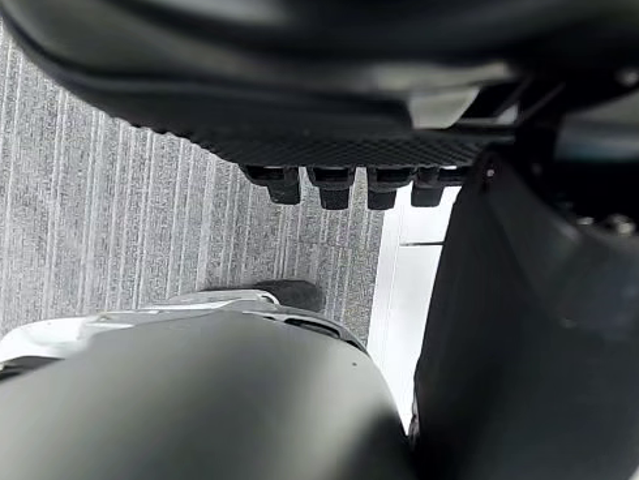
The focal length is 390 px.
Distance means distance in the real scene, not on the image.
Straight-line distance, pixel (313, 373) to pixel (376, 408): 1.6 cm.
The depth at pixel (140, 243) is 59.4 cm.
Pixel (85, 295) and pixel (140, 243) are 10.6 cm apart.
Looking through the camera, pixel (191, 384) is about 7.7 cm away.
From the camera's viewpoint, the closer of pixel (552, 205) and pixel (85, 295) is pixel (552, 205).
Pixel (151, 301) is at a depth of 59.7 cm.
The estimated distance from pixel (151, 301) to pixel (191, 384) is 56.9 cm.
